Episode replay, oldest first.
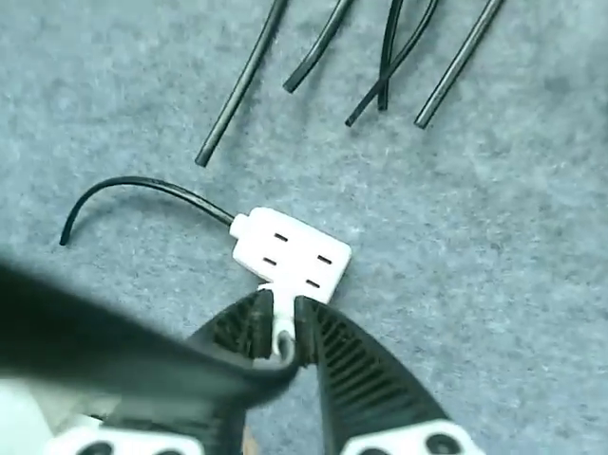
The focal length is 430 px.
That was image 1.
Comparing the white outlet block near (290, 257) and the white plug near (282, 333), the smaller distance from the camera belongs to the white plug.
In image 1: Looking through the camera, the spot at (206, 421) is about 8.1 centimeters away.
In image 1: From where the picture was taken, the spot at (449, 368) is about 20.0 centimeters away.
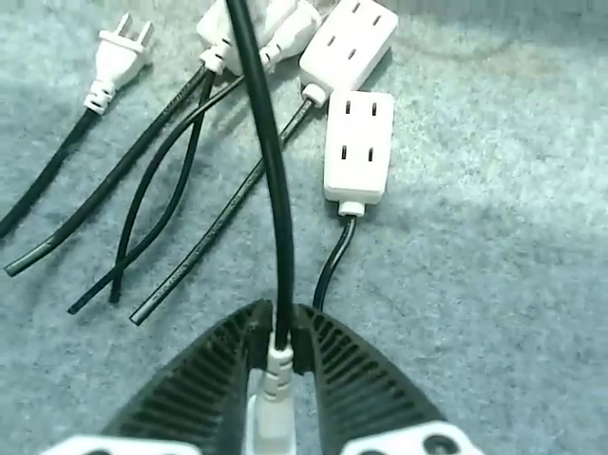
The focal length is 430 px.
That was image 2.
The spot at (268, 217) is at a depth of 20.3 centimeters.
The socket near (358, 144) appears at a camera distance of 19.1 centimeters.
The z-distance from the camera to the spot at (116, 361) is 18.8 centimeters.
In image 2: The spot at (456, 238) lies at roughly 20.4 centimeters from the camera.
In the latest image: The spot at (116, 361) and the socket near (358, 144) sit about 14.3 centimeters from each other.
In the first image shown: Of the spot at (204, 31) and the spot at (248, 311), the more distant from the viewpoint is the spot at (204, 31).
